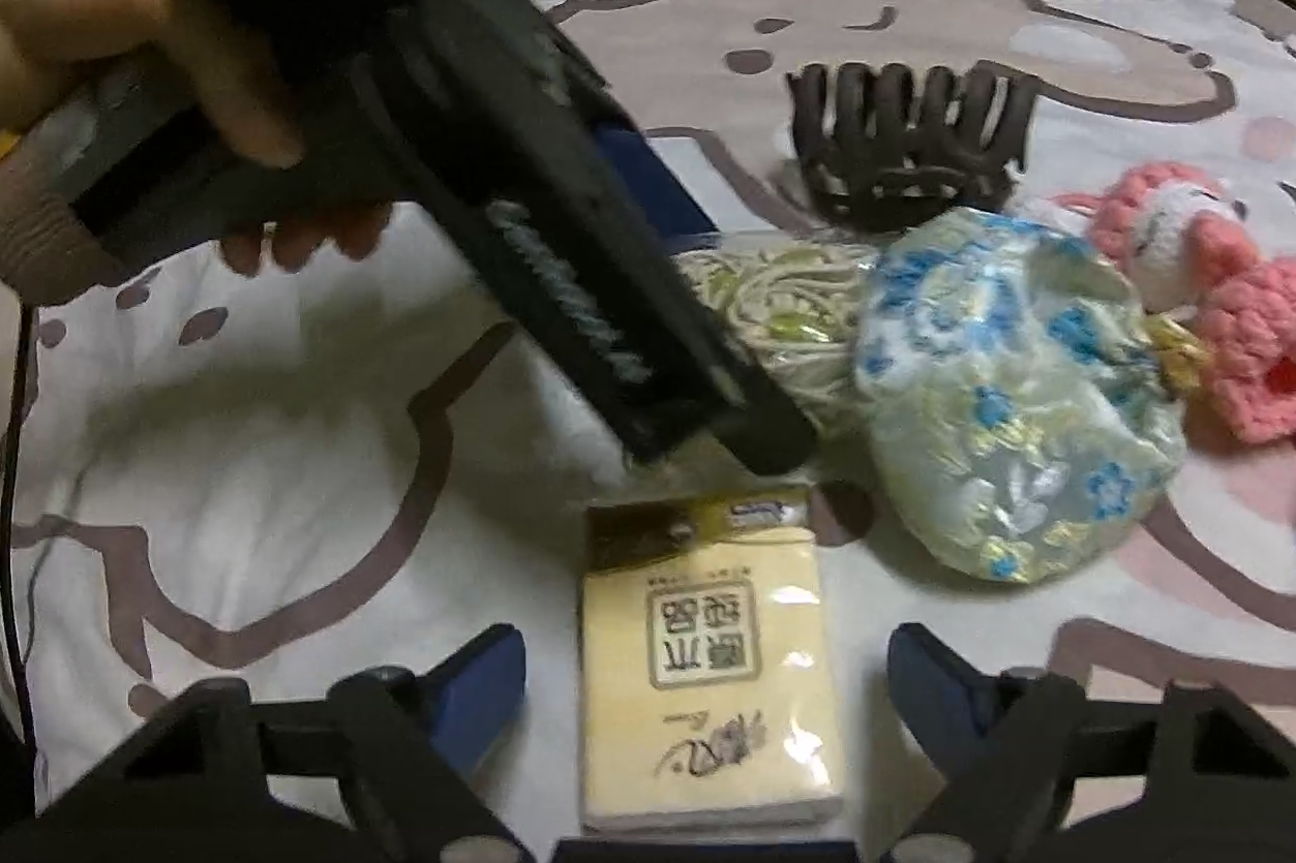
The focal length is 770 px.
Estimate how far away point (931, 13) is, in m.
0.37
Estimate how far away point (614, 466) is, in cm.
21.2
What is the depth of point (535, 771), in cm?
16.5
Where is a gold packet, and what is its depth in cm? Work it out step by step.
Pixel: (704, 644)
Endpoints: (583, 663), (828, 652)
Size in the image = √((828 - 583)² + (663 - 652)²) = 245 px
Actual size ≈ 4.8 cm
Distance from the camera = focal length · actual size / size in the image = 770 · 4.8 / 245 = 15.1 cm
